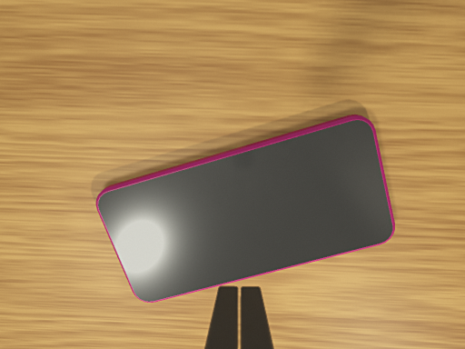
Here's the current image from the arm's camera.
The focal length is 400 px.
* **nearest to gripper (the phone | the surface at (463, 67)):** phone
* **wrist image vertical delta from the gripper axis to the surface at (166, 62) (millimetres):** up: 75
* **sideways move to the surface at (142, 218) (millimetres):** left: 56
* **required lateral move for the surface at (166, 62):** left
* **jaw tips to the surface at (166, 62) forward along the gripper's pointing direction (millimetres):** 106
